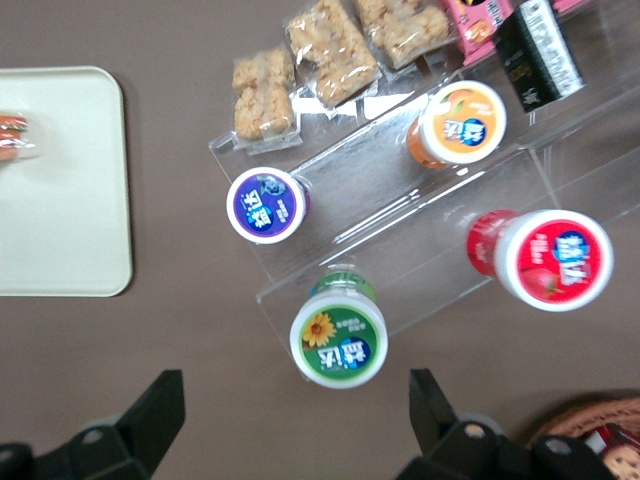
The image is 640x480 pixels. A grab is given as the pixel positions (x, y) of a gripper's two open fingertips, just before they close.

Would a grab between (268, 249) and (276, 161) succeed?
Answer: Yes

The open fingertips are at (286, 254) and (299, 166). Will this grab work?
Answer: No

